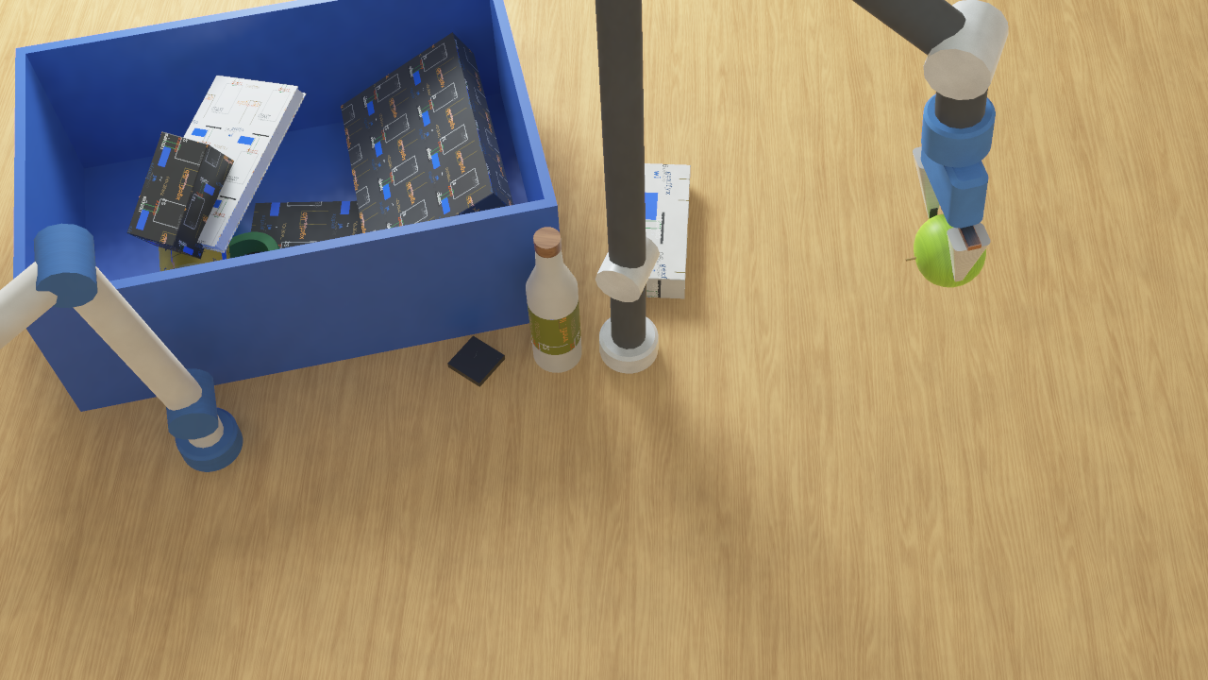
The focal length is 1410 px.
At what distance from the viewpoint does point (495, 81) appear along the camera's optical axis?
1950mm

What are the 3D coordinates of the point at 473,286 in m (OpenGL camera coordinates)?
(-0.155, 0.063, -1.672)

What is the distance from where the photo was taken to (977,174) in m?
1.212

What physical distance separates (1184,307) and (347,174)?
1.092m

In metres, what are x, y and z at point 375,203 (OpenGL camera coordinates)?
(-0.289, 0.172, -1.782)

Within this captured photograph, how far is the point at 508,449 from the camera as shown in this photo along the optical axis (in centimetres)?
166.3

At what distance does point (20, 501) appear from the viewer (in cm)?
164.0

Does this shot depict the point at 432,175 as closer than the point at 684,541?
No

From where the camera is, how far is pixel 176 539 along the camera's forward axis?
1.608 meters

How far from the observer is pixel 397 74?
6.143 ft

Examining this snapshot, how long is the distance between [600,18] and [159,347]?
0.595 metres

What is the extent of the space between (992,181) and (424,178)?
0.747 m

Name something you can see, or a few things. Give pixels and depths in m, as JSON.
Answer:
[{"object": "bottle", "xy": [553, 306], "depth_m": 1.603}, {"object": "tile", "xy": [476, 361], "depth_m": 1.721}]

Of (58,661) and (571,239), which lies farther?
(571,239)

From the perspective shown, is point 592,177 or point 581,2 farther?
point 581,2

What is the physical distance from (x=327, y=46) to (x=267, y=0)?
0.318 meters

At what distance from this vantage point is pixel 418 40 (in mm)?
1855

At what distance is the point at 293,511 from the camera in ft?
5.329
